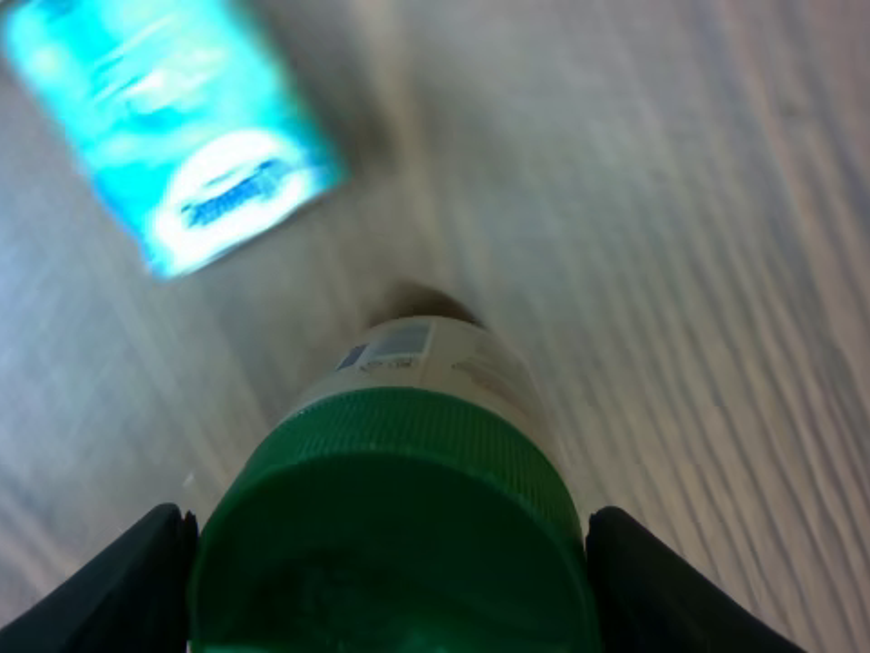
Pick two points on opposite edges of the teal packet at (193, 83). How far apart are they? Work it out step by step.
Physical size ≈ 5.3 cm
Endpoints: (80, 160), (260, 38)
Size in pixels = √((260 − 80)² + (160 − 38)²) = 217 px
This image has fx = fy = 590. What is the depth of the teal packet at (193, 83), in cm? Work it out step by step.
Depth = focal length × physical size ÷ size in pixels = 590 × 5.3 ÷ 217 = 14.4 cm
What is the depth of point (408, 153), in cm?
17.0
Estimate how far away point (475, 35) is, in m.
0.16
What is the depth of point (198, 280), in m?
0.18
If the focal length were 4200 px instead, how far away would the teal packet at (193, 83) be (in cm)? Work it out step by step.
Depth = focal length × physical size ÷ size in pixels = 4200 × 5.3 ÷ 217 = 102.6 cm
